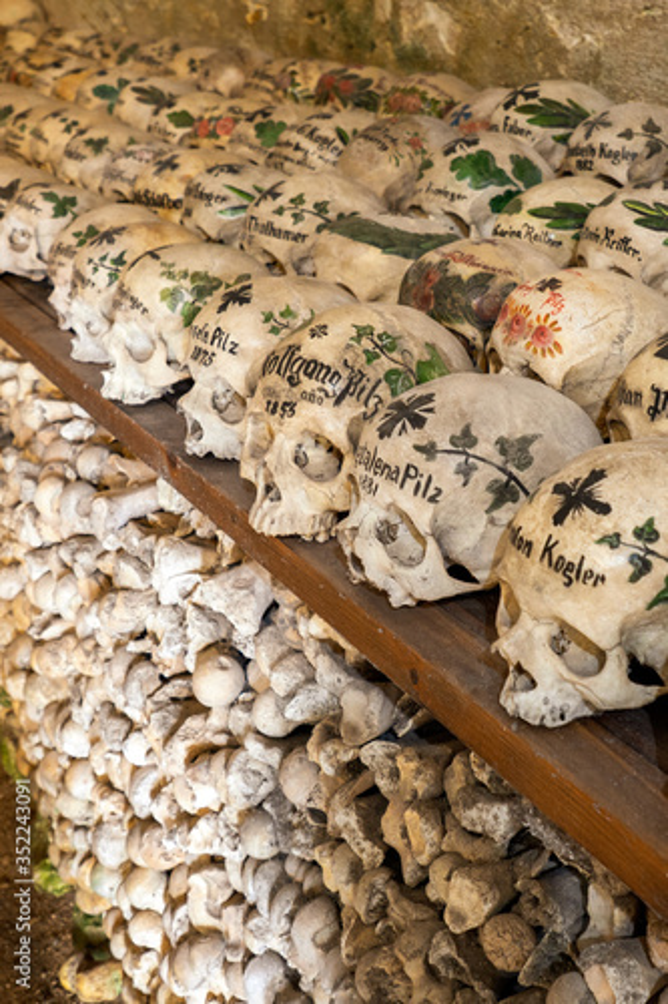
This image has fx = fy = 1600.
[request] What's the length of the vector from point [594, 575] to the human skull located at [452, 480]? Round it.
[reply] around 13 cm
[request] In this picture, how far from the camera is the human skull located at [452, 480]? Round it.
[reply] around 105 cm
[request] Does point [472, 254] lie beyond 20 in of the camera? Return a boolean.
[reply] true
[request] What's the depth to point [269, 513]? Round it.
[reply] around 119 cm
